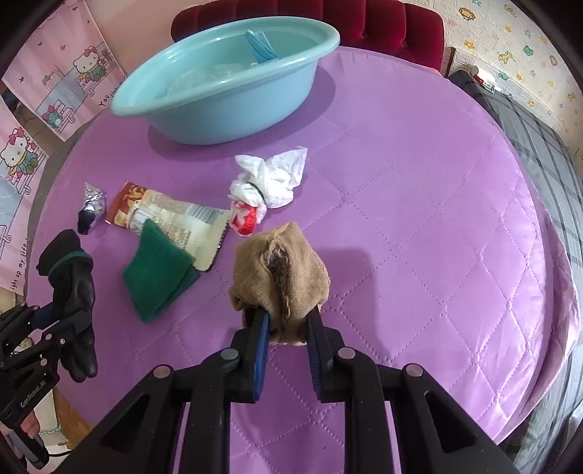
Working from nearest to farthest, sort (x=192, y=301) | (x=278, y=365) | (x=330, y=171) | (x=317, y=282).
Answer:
(x=317, y=282)
(x=278, y=365)
(x=192, y=301)
(x=330, y=171)

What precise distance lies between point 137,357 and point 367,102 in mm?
371

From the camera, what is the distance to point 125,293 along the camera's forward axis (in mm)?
175

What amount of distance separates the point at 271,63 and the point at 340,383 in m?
0.188

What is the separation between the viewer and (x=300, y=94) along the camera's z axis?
0.626ft

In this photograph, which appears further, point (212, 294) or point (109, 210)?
point (109, 210)

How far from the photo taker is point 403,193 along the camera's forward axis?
17.0 centimetres

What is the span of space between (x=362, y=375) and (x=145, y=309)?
0.569ft

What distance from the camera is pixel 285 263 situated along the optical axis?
0.114 meters

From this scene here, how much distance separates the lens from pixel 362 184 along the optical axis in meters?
0.179

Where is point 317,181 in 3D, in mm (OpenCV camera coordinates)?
(26, -61, 186)

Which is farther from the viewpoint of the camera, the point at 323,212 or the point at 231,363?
the point at 323,212

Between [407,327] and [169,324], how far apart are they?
0.608 feet

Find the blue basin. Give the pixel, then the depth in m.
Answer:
(233, 109), 0.159 m

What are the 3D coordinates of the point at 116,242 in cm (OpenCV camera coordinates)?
(-18.7, -1.1, 19.4)

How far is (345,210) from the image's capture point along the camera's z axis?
0.173 meters

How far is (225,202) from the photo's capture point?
192 millimetres

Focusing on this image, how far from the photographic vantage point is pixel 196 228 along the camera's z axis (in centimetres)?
17.1
